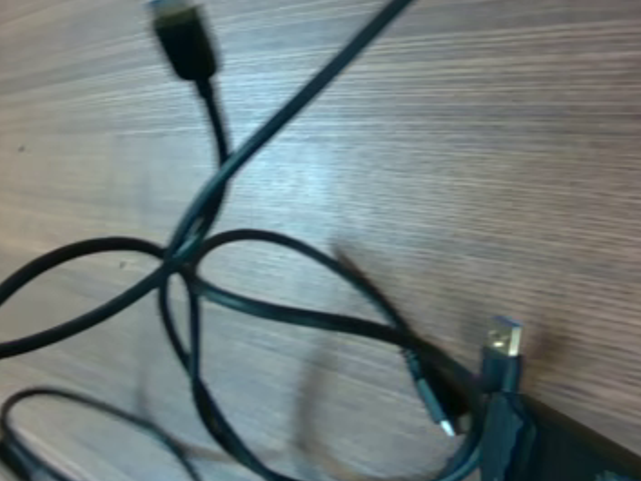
true distance pixel 68,309 to pixel 135,356 ... 3 in
camera proximity pixel 618,305 vs pixel 135,356 ... pixel 618,305
pixel 413,255 distance from lens ... 11 in
distant one of pixel 133,365, pixel 402,37 ... pixel 133,365
pixel 465,88 z distance from camera ... 11 in
lens-to-pixel 68,309 distance ... 16 in
true distance pixel 465,88 to pixel 413,255 ... 3 in
